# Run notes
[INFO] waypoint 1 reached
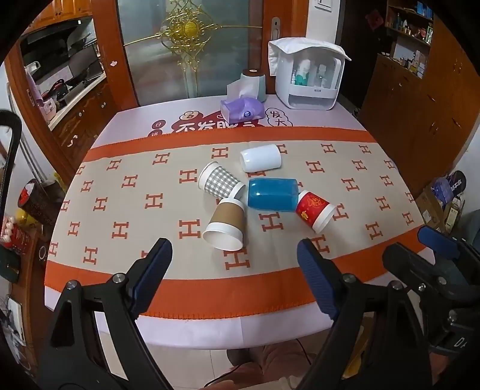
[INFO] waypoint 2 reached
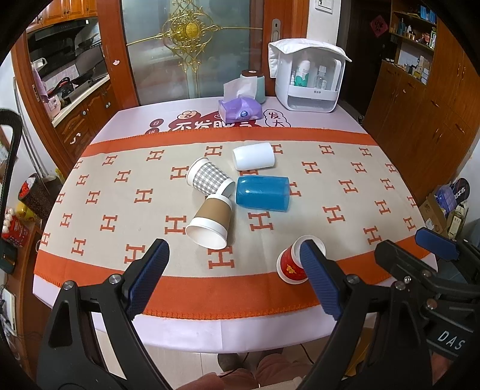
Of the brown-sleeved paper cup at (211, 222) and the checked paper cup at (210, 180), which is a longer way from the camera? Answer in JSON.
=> {"estimate": "checked paper cup"}
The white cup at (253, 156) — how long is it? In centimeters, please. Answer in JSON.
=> {"estimate_cm": 10.0}
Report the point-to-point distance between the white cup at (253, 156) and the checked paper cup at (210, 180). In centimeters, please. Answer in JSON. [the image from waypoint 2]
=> {"estimate_cm": 12.7}
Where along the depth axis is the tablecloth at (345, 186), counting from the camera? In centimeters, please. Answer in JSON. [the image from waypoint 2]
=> {"estimate_cm": 43.1}
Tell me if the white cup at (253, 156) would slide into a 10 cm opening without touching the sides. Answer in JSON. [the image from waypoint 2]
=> {"estimate": true}
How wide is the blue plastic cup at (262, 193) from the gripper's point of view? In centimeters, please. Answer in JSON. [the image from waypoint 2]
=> {"estimate_cm": 6.8}
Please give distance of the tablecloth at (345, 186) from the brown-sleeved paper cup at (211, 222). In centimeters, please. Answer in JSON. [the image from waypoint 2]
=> {"estimate_cm": 36.3}
